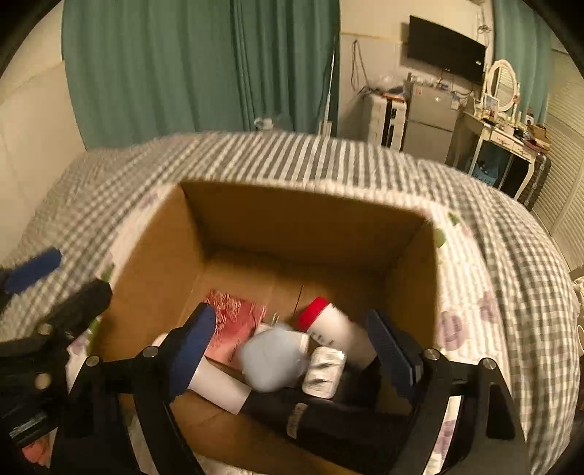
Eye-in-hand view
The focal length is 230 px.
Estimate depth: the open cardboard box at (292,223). roughly 19.9cm
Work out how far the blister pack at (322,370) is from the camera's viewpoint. roughly 14.6cm
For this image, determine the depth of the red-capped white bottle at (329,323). roughly 18.2cm
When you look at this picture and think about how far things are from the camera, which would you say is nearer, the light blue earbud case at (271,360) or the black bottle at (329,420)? the black bottle
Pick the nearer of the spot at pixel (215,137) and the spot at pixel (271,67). the spot at pixel (215,137)
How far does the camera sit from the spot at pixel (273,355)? roughly 17.5cm
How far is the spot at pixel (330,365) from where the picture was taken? roughly 14.8cm
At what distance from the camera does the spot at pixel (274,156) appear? roughly 38.8cm
